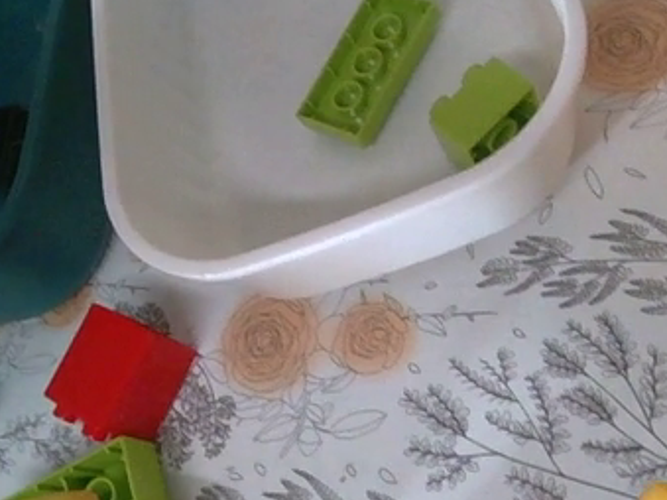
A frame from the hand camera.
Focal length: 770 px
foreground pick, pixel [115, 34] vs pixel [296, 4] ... pixel [115, 34]
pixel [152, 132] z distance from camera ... 29.3 cm
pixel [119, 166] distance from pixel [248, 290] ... 7.1 cm
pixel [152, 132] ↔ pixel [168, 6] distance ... 8.4 cm
